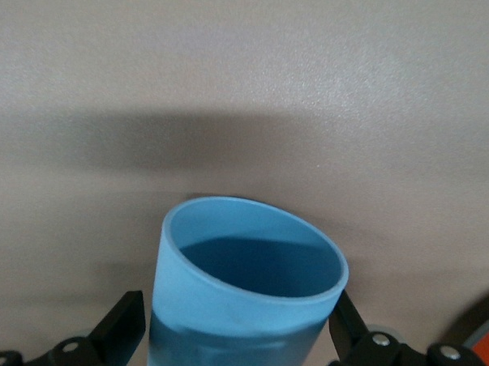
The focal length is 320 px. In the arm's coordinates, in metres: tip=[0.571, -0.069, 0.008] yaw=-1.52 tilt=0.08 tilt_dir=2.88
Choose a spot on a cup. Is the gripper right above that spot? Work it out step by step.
Cup: at (251, 280)
Going straight down, the gripper lands at: (238, 290)
Offset right in the picture ≈ 0.007 m
Offset up in the picture ≈ 0.006 m
Picture right, in the arm's axes = (cos(yaw), sin(yaw)) = (cos(-1.52), sin(-1.52)) = (0.051, -0.999)
Picture up, in the arm's axes = (-sin(yaw), cos(yaw)) = (0.999, 0.051)
Move = offset right × picture right + offset up × picture up = 0.007 × (0.051, -0.999) + 0.006 × (0.999, 0.051) = (0.006, -0.007) m
Goal = tip + move = (0.571, -0.069) + (0.006, -0.007) = (0.577, -0.076) m
Length of the move = √(0.006² + (-0.007)²) = 0.009 m
Lined up (within 0.02 m)? 0.009 < 0.02, so yes
